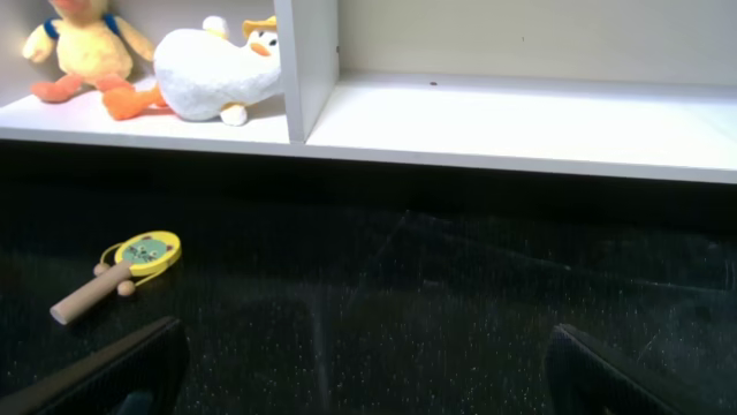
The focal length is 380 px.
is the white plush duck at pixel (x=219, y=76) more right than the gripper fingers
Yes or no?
no

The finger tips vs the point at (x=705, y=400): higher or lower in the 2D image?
higher

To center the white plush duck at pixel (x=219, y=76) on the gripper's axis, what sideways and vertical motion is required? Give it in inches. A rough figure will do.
left: 5 in; up: 1 in

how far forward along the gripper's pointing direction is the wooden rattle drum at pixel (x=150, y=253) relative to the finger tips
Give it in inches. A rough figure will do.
7 in

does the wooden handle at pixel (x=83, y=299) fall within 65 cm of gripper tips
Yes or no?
yes

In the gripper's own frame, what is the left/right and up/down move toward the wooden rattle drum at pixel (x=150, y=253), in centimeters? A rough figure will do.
left: 19 cm; down: 11 cm

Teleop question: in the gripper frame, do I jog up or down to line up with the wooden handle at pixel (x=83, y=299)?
down

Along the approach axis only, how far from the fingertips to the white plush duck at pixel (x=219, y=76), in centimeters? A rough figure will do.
25 cm

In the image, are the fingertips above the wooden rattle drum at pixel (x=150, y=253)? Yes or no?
no

